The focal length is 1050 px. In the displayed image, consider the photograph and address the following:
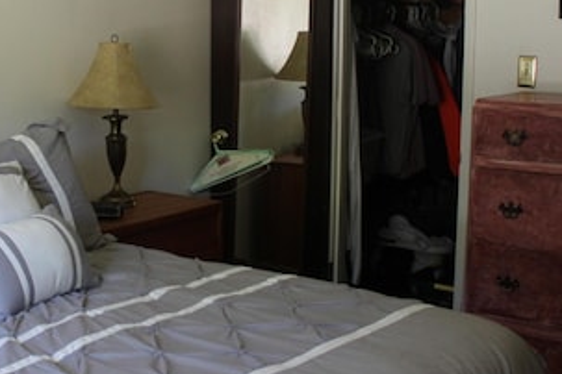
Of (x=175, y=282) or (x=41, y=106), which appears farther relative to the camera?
(x=41, y=106)

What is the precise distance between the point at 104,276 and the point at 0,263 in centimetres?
43

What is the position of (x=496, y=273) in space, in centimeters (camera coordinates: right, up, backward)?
(74, -30, -373)

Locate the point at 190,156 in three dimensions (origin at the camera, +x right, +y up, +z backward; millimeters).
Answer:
(-414, 139, -4769)

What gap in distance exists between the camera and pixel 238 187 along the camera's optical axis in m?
4.83

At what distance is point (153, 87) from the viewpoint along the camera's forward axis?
14.9 feet

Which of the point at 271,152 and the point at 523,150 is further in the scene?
the point at 271,152

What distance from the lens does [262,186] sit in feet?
15.9

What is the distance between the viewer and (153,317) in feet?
8.92

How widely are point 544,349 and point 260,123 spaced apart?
66.4 inches

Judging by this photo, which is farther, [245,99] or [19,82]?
[245,99]

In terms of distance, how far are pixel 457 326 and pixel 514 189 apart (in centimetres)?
106

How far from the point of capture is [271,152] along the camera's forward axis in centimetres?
459

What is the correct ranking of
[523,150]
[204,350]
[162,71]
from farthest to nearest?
[162,71] > [523,150] > [204,350]

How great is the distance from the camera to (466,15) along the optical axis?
4242 millimetres

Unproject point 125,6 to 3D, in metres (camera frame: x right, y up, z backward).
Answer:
(-0.65, 0.75, -4.31)

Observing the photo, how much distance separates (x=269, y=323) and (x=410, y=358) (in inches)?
15.3

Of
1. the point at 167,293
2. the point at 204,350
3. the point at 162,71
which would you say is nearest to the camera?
the point at 204,350

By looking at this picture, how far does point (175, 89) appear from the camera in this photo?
4.65m

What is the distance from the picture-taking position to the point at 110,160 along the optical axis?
4.04m

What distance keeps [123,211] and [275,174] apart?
40.1 inches

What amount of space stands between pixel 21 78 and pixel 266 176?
1338mm

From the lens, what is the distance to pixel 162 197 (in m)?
4.35
